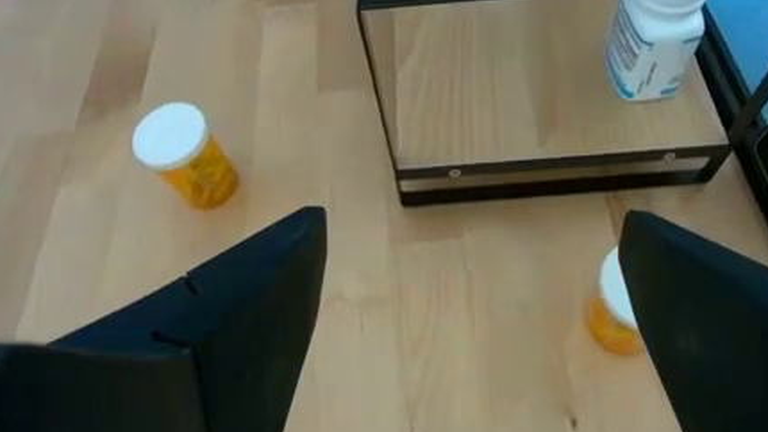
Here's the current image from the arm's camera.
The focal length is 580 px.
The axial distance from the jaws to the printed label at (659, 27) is 21.7 cm.
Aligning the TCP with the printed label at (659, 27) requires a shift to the right.
